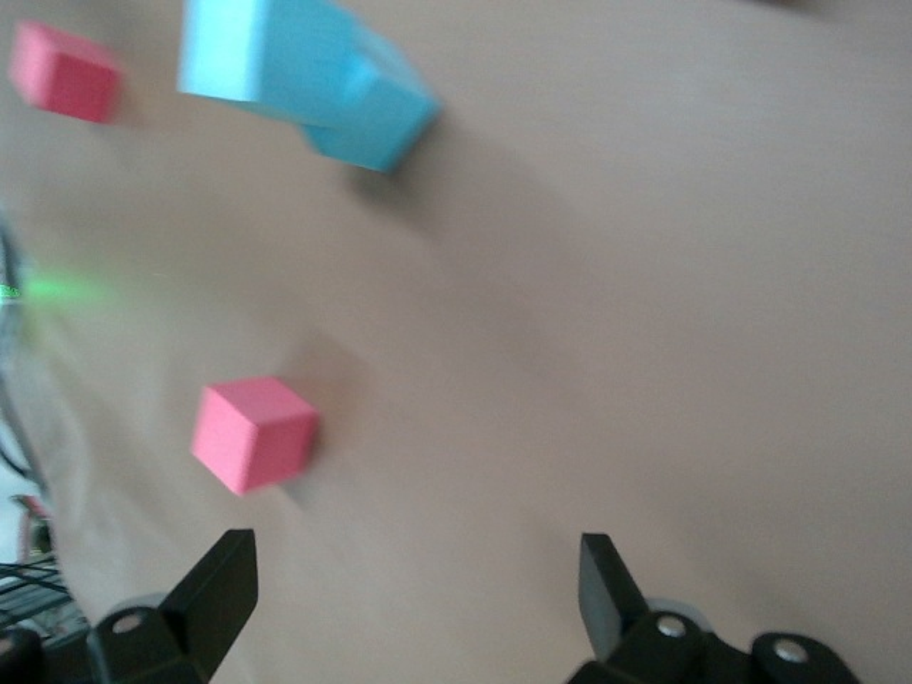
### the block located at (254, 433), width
My estimate is 84 millimetres.

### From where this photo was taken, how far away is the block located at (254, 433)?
Close to 378 millimetres.

